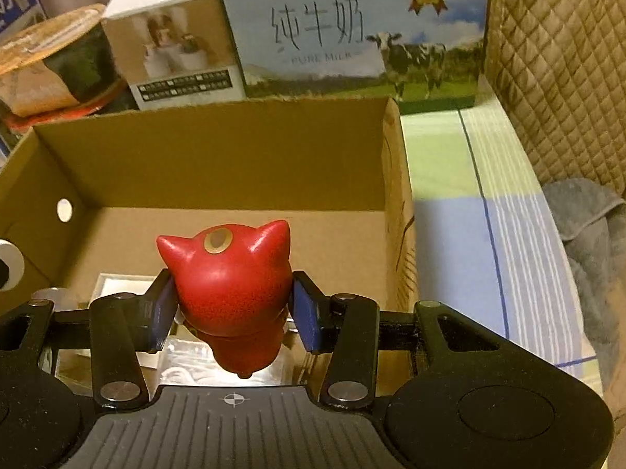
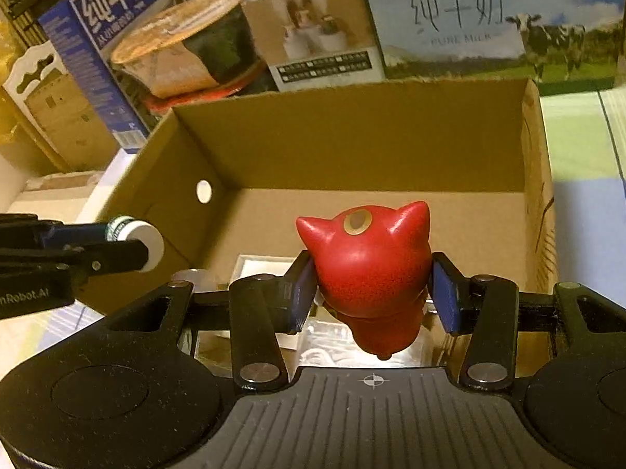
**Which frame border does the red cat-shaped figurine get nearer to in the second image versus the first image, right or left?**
right

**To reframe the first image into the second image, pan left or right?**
left

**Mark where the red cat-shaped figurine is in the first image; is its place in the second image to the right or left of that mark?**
right

